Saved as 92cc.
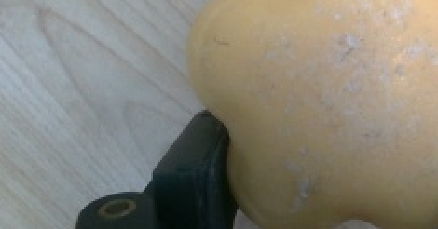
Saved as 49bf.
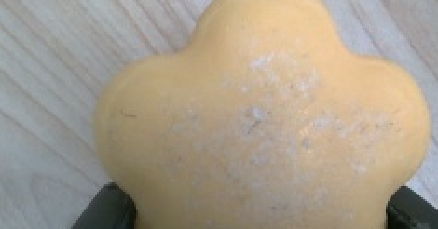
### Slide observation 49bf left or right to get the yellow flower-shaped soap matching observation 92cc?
right

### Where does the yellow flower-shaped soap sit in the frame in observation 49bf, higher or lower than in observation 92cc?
lower

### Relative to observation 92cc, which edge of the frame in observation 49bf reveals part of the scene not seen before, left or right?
right

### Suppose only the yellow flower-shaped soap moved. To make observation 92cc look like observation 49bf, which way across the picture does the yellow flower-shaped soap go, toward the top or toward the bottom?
toward the bottom

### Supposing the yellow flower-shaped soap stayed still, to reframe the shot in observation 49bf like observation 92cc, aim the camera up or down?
down

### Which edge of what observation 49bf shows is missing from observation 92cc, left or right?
right

